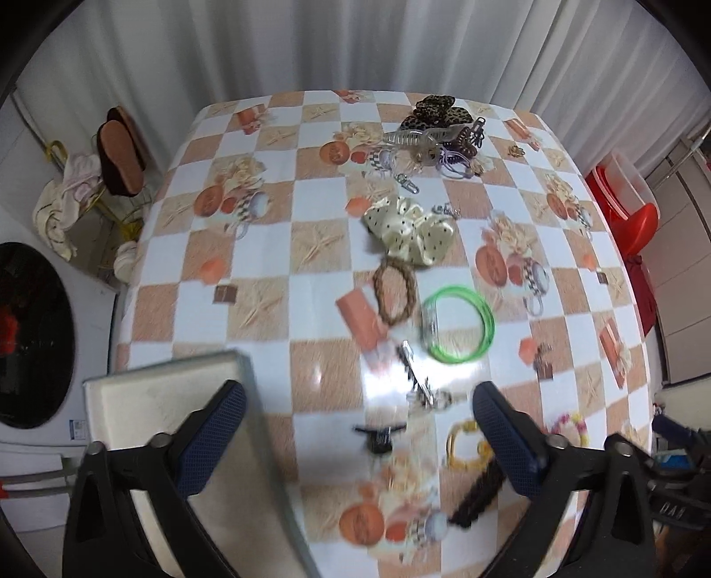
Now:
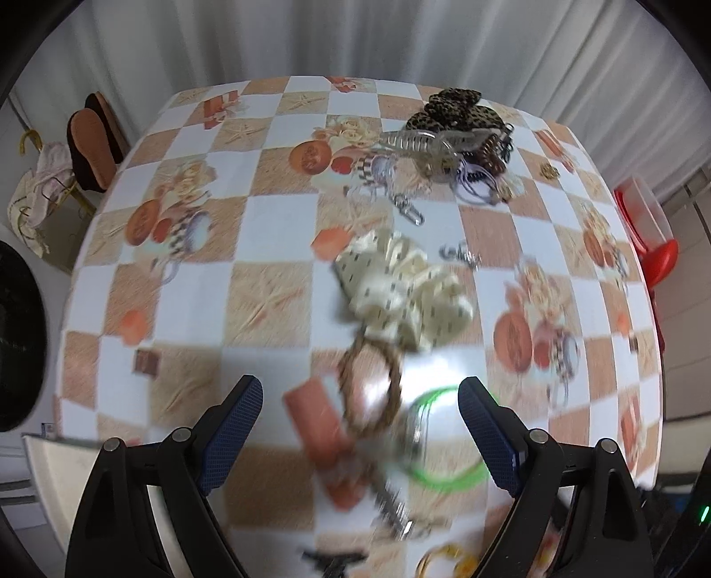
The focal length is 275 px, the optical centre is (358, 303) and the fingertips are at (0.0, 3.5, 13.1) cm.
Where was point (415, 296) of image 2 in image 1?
[417, 230]
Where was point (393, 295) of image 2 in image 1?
[404, 226]
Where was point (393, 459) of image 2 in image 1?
[416, 341]
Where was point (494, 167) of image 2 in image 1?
[467, 151]
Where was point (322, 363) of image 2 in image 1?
[361, 278]
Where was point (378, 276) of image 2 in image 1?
[394, 217]
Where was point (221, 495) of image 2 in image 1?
[289, 386]
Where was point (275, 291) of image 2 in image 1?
[324, 237]
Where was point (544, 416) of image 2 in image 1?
[525, 319]
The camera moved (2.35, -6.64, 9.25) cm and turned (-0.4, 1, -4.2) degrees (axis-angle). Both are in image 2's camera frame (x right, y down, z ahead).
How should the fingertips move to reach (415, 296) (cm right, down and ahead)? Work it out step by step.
Match in image 1: (417, 230)
Lens distortion: too large to triangulate
Depth by eye ~ 16.3 cm
Right of the camera = (x - centre x) * depth / focal length = (415 - 358) * 16.3 / 275 = 3.4 cm
Down from the camera = (y - centre y) * depth / focal length = (296 - 303) * 16.3 / 275 = -0.4 cm
From the fingertips = (right, down, depth) - fingertips = (3.4, -0.4, 16.3) - (0.0, 3.5, 13.1) = (3.4, -3.9, 3.2) cm
Would the fingertips close on that exact spot? no
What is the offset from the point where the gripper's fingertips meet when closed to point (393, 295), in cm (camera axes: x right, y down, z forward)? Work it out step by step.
Match in image 1: (404, 226)
Lens distortion: too large to triangulate
Depth by eye ~ 15.9 cm
Right of the camera = (x - centre x) * depth / focal length = (393 - 358) * 15.9 / 275 = 2.0 cm
Down from the camera = (y - centre y) * depth / focal length = (295 - 303) * 15.9 / 275 = -0.5 cm
From the fingertips = (right, down, depth) - fingertips = (2.0, -0.5, 15.9) - (0.0, 3.5, 13.1) = (2.0, -4.0, 2.8) cm
Would the fingertips close on that exact spot? no
